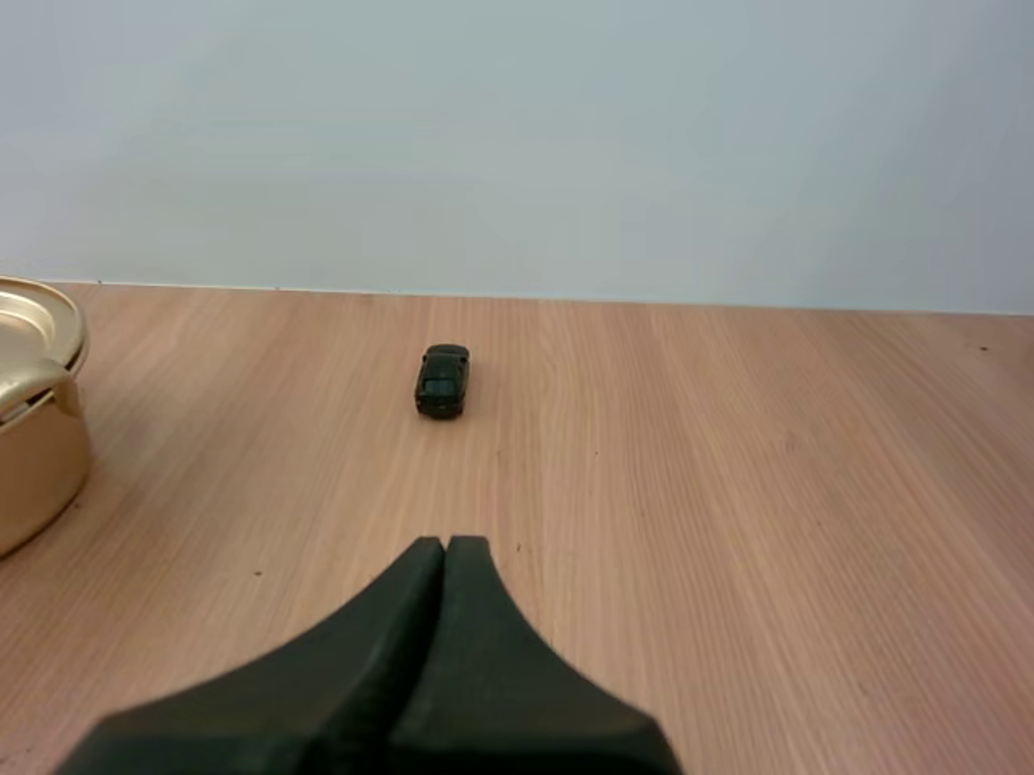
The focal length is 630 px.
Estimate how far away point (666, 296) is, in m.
0.485
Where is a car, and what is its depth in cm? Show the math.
Location: (440, 378)
Opposite edges: (417, 378), (466, 384)
Size in the image = sqrt((466 - 417)^2 + (384 - 378)^2) = 49 px
Physical size ≈ 2.9 cm
Depth = focal length * physical size / size in the image = 630 * 2.9 / 49 = 37.3 cm
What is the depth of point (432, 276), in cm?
47.6
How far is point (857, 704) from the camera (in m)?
0.229
